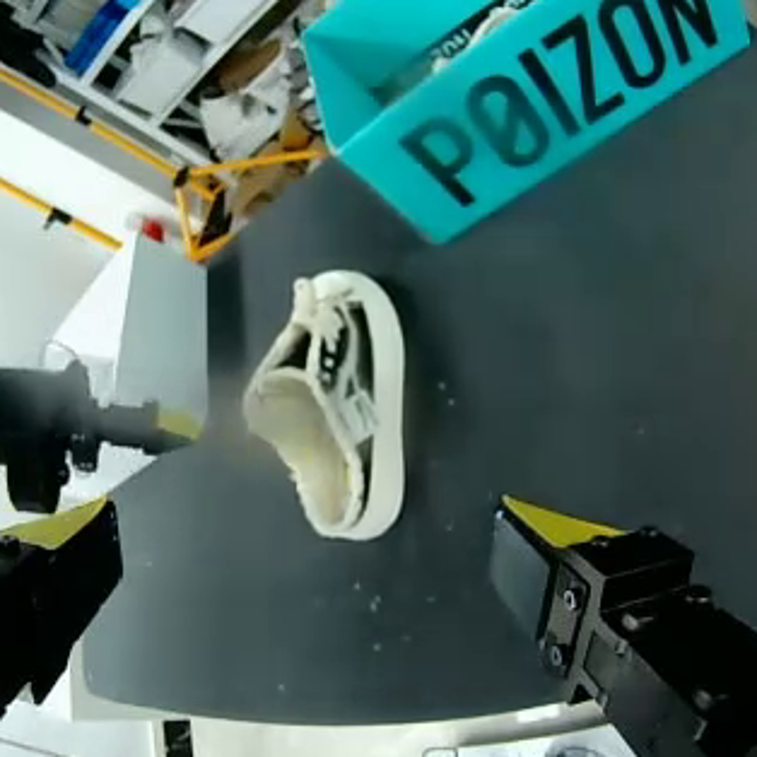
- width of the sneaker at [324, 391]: 0.136 m
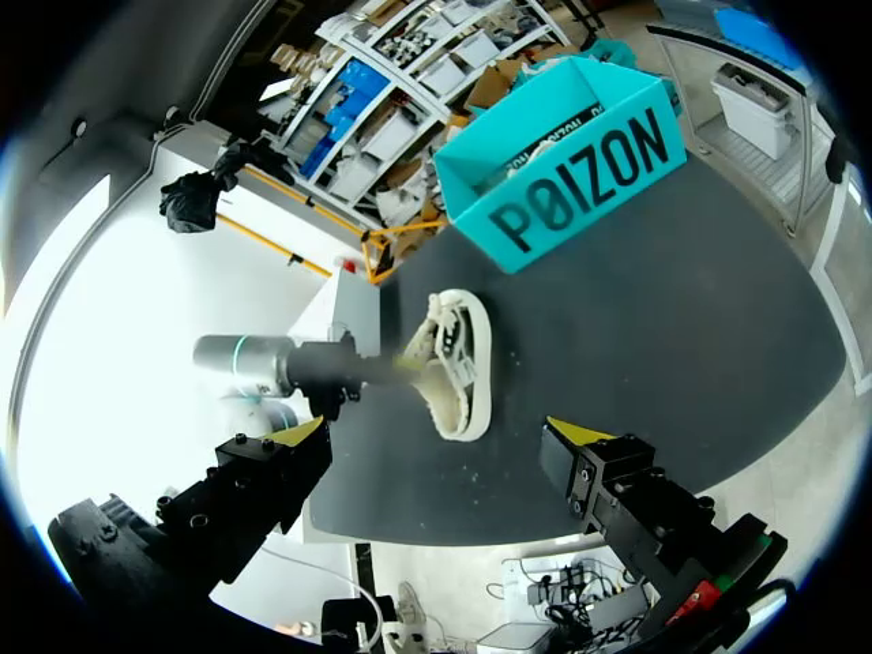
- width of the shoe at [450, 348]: 0.130 m
